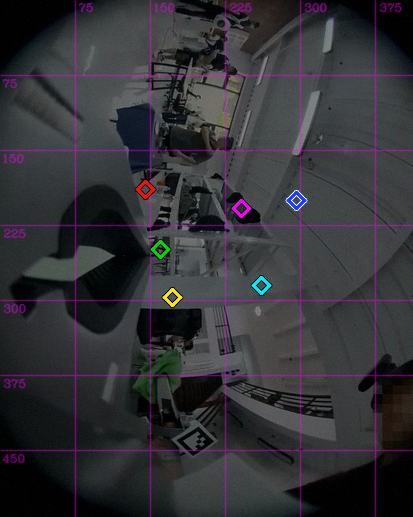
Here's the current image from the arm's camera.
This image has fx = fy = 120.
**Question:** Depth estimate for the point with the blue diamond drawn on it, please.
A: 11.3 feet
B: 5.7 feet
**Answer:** B

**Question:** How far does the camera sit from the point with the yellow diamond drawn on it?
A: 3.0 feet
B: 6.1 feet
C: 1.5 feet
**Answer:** A

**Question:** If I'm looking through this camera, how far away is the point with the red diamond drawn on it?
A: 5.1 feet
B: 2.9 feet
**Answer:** B

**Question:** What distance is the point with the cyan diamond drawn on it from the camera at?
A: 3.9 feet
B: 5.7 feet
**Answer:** A

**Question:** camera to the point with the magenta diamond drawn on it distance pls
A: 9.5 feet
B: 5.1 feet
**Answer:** B

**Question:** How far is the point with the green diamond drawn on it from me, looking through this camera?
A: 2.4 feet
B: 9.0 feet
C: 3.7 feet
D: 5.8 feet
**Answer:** D

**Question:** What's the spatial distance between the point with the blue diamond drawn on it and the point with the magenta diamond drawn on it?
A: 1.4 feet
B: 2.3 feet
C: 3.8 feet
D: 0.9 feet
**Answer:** C

